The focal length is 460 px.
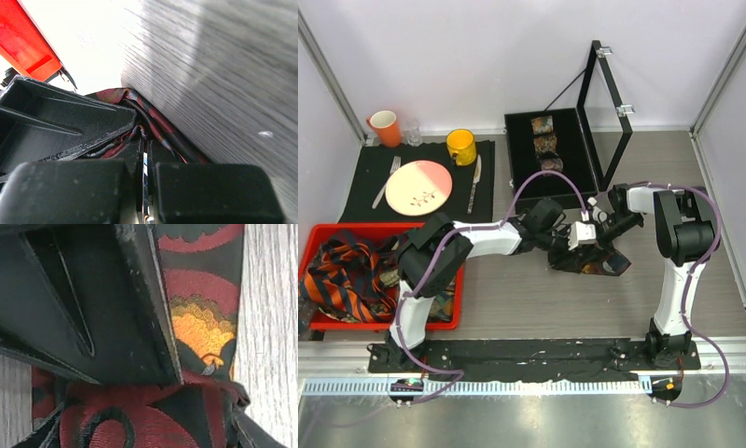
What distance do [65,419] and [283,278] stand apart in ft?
0.322

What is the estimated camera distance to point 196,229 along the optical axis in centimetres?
16.2

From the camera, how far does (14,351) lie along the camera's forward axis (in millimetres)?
124

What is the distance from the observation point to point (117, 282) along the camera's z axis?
0.352ft

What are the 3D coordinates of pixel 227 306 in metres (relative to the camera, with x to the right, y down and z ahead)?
(0.028, -0.010, 0.160)

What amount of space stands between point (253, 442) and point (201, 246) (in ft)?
0.262

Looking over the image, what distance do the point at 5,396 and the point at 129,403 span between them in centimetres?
6.1

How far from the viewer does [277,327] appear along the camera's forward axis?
0.167 metres

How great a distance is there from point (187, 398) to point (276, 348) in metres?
0.065

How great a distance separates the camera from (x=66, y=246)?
0.339 ft

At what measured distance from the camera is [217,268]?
161 mm

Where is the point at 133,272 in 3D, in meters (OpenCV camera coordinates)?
(-0.003, -0.014, 0.101)

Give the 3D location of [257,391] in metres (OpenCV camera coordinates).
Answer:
(0.039, 0.020, 0.163)

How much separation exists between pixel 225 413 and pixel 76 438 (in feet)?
0.124

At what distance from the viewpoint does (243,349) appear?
165 millimetres

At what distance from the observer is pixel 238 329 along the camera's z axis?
0.542 feet

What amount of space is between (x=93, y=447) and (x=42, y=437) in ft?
0.042

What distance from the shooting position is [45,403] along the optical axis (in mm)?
153
